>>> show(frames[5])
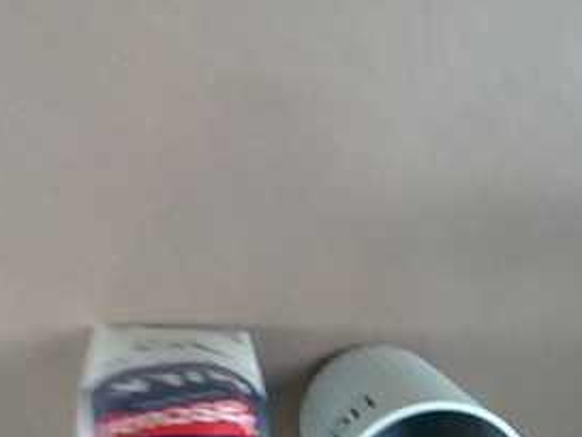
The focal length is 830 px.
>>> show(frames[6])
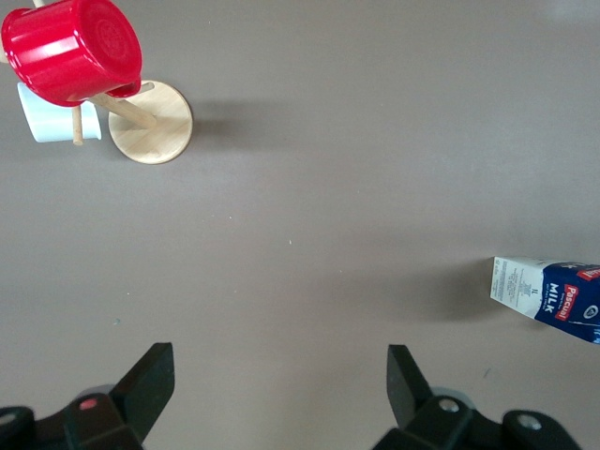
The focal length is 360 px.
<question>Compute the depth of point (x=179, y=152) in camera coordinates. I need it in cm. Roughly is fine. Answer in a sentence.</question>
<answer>The camera's distance to point (x=179, y=152) comes out to 56 cm.</answer>
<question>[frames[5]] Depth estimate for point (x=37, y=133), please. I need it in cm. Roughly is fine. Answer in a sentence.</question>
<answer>Looking through the camera, point (x=37, y=133) is about 38 cm away.</answer>
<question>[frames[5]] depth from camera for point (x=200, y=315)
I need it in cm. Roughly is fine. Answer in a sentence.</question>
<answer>In camera coordinates, point (x=200, y=315) has a depth of 40 cm.</answer>
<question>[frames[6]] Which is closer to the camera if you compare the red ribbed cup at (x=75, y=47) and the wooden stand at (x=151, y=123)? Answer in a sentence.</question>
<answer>Of the red ribbed cup at (x=75, y=47) and the wooden stand at (x=151, y=123), the lower depth value goes to the red ribbed cup.</answer>
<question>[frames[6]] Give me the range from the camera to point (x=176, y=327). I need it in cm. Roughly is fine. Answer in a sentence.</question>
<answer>The estimated depth of point (x=176, y=327) from the camera is 59 cm.</answer>
